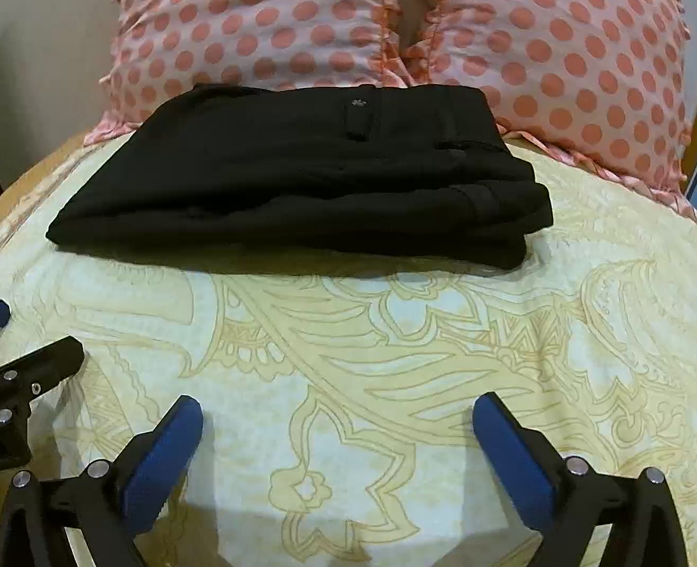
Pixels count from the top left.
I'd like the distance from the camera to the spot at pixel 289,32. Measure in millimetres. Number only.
285
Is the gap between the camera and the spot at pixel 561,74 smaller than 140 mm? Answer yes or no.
no
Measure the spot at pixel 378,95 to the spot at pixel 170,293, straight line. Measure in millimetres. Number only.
234
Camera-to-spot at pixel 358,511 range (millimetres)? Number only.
86
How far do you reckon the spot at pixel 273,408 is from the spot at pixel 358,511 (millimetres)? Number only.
48
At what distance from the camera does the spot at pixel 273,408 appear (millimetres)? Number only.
110
